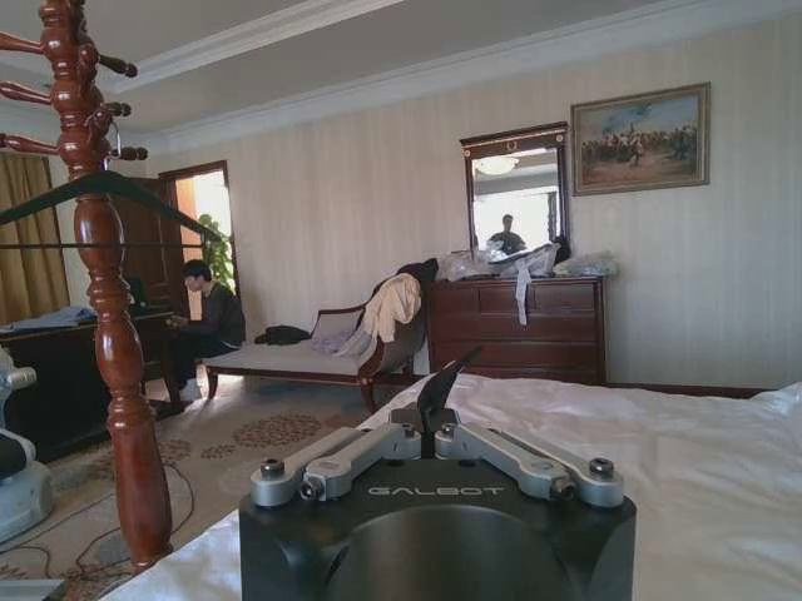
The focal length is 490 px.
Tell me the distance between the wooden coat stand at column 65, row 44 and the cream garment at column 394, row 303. Approximately 2.48 meters
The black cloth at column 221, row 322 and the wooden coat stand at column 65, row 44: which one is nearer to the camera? The wooden coat stand
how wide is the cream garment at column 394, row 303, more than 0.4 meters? No
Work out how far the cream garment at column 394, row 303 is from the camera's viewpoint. Approximately 3.25 meters
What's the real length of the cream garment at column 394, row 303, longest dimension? Approximately 0.47 meters
